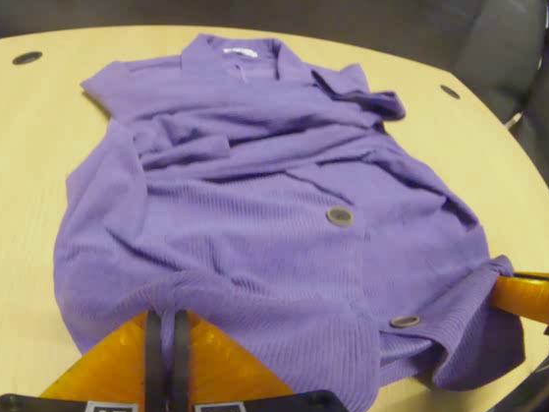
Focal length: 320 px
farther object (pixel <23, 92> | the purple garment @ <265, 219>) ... pixel <23, 92>
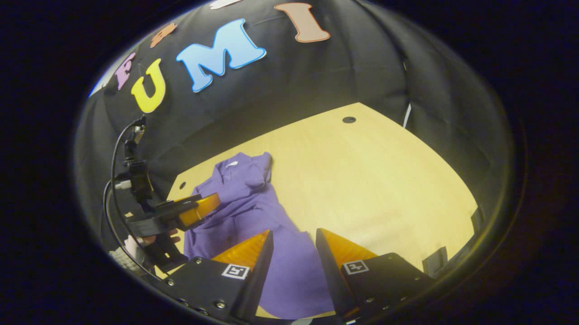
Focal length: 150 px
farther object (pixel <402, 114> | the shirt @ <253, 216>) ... pixel <402, 114>
